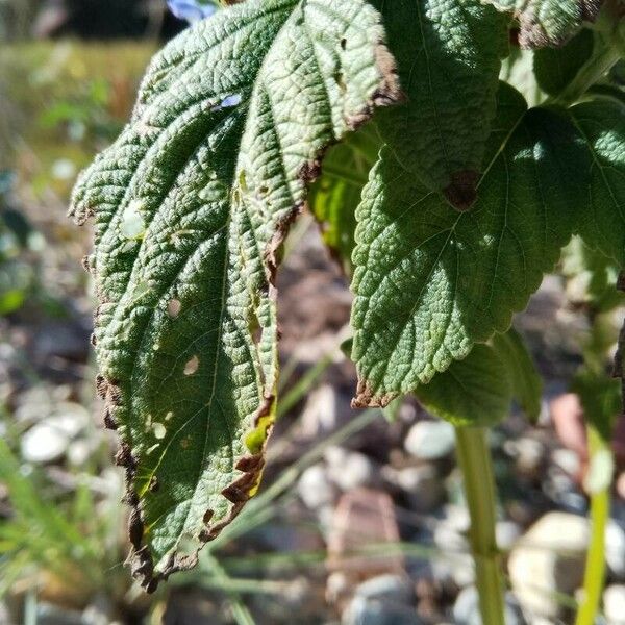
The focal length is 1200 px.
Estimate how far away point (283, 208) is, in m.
0.26
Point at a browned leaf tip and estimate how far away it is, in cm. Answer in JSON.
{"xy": [370, 397], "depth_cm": 27.8}
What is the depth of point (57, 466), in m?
0.61
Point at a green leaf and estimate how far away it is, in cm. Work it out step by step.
Pixel: (458, 253)
Edge pixels: (355, 403), (568, 122)
Span in the image = sqrt((568 - 355)**2 + (403 - 122)**2) = 353 px
Actual span ~ 8.3 cm
Distance = focal length * actual span / span in the image = 1200 * 8.3 / 353 = 28.2 cm
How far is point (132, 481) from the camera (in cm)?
27.8
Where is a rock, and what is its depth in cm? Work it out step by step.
Pixel: (549, 561)
Edge pixels: (528, 610), (570, 514)
Span in the image = sqrt((570 - 528)**2 + (610 - 514)**2) = 105 px
Actual span ~ 4.4 cm
Distance = focal length * actual span / span in the image = 1200 * 4.4 / 105 = 50.3 cm
